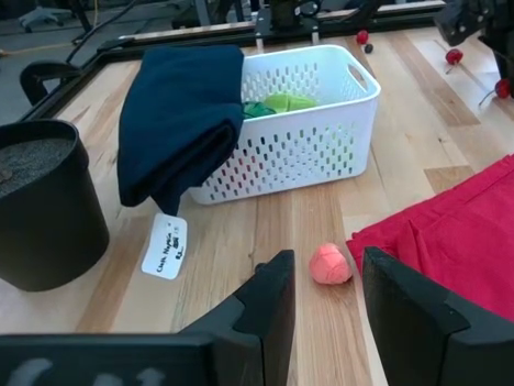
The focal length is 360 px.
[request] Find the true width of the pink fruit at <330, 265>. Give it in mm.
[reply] Maybe 29 mm.
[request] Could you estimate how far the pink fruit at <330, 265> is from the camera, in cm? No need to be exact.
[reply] Estimated at 25 cm.
